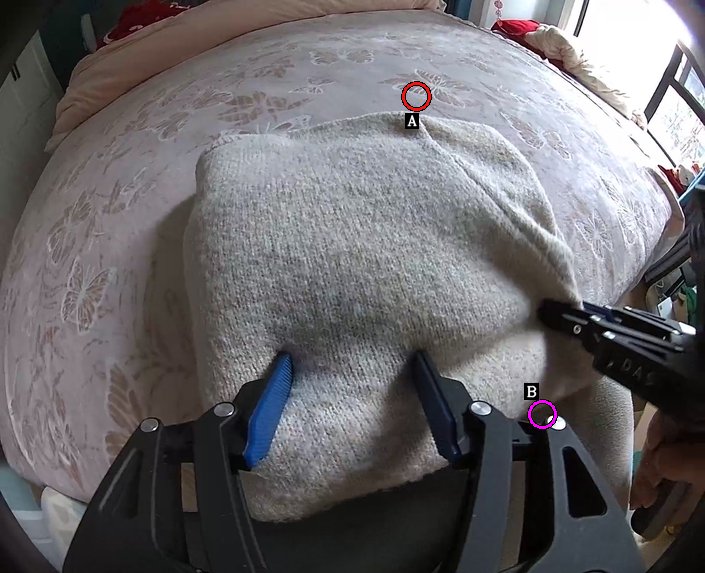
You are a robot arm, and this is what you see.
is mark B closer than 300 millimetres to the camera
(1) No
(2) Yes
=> 2
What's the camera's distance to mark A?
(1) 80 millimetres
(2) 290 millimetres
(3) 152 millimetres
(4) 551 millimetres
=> 2
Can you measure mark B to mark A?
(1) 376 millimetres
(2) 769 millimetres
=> 1
